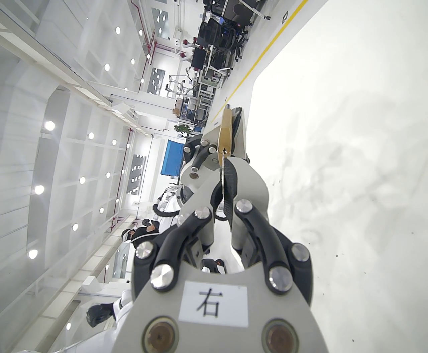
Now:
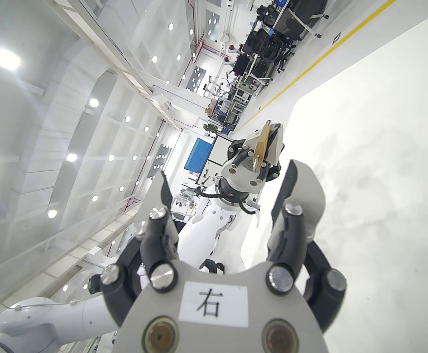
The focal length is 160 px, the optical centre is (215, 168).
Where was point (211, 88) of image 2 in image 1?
[174, 87]
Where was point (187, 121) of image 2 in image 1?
[156, 126]
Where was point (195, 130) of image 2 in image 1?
[166, 133]
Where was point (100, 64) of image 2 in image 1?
[47, 82]
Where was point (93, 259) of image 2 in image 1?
[90, 289]
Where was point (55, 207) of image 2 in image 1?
[34, 246]
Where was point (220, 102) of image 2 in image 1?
[186, 100]
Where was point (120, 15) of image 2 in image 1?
[60, 27]
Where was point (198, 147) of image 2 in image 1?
[171, 150]
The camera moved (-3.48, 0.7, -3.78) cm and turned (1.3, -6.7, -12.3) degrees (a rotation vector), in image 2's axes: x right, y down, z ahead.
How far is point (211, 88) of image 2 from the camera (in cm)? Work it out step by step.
Same point in image 1: (174, 87)
Lens distortion: small
Without the rotation = (174, 87) rotated by (-1.3, 6.7, 12.3) degrees = (211, 88)
Disparity in x = 211 − 211 = 0 px, too small to triangulate
Depth by eye ≈ 603.6 cm
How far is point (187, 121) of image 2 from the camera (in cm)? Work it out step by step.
Same point in image 1: (156, 126)
Lens distortion: small
Without the rotation = (156, 126) rotated by (-1.3, 6.7, 12.3) degrees = (186, 122)
Disparity in x = 186 − 187 = -1 px, too small to triangulate
Depth by eye ≈ 620.8 cm
